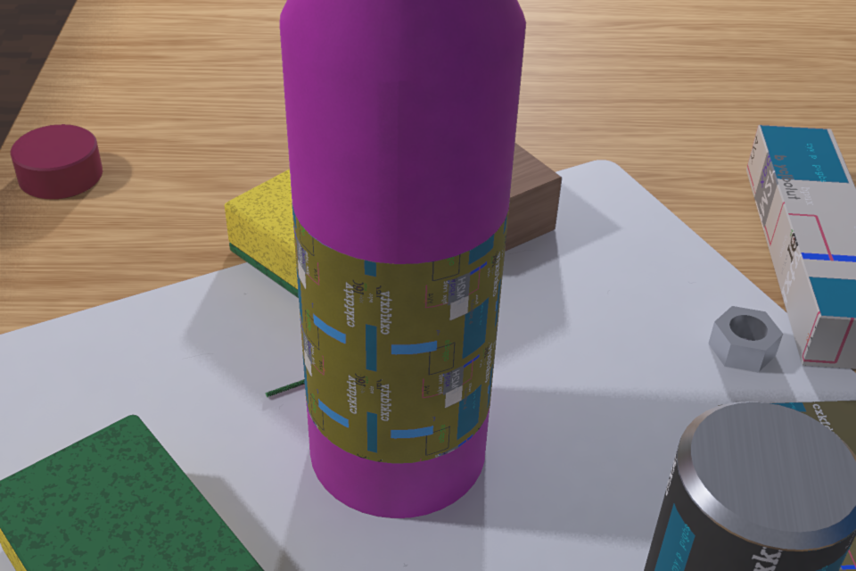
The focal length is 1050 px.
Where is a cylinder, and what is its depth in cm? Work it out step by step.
Pixel: (56, 161)
Edges: (15, 170), (98, 152)
Apparent size = sqrt((98 - 15)**2 + (170 - 152)**2) = 85 px
Actual size ~ 5.2 cm
Distance from the camera = focal length * actual size / apparent size = 1050 * 5.2 / 85 = 64.2 cm
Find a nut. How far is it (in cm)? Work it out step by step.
Pixel: (750, 329)
Edges: (711, 332), (778, 345)
Apparent size = sqrt((778 - 711)**2 + (345 - 332)**2) = 68 px
Actual size ~ 3.6 cm
Distance from the camera = focal length * actual size / apparent size = 1050 * 3.6 / 68 = 55.6 cm
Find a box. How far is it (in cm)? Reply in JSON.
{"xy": [810, 236], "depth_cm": 60.7}
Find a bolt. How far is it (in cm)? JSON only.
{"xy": [285, 388], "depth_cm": 55.2}
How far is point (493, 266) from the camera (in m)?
0.421
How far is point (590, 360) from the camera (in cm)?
57.8
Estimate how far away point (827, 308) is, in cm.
56.0
